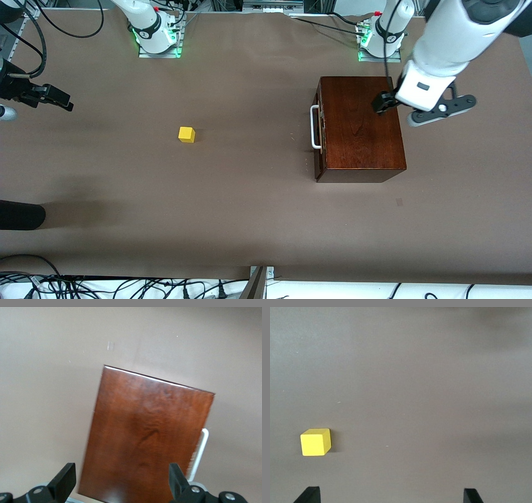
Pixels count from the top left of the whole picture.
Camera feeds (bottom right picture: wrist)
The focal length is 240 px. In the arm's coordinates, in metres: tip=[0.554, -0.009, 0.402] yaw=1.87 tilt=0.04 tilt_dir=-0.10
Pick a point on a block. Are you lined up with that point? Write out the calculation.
Block: at (315, 442)
Where the gripper would land: (406, 404)
Error right in the image ≈ -0.199 m
Error up in the image ≈ -0.075 m
Image right, in the arm's axes = (cos(yaw), sin(yaw)) = (cos(1.87), sin(1.87)) = (-0.295, 0.956)
Image up, in the arm's axes = (-sin(yaw), cos(yaw)) = (-0.956, -0.295)
Move = error right × image right + error up × image up = -0.199 × (-0.295, 0.956) + (-0.075) × (-0.956, -0.295) = (0.130, -0.168) m
Target = tip + move = (0.554, -0.009) + (0.130, -0.168) = (0.684, -0.177) m
Length of the move = √(0.130² + (-0.168)²) = 0.212 m
Lined up (within 0.02 m)? 0.212 ≥ 0.02, so no
